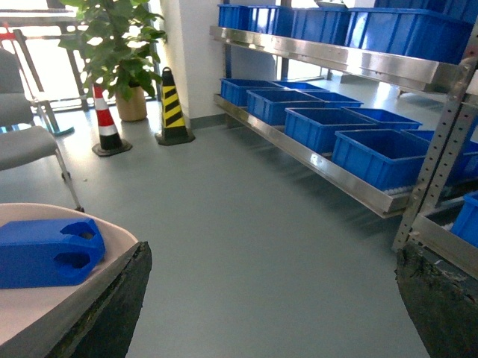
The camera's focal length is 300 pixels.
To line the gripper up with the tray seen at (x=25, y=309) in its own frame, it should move 0.181 metres left and 0.132 metres down.
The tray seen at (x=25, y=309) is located 0.237 metres from the end effector's fingertips.
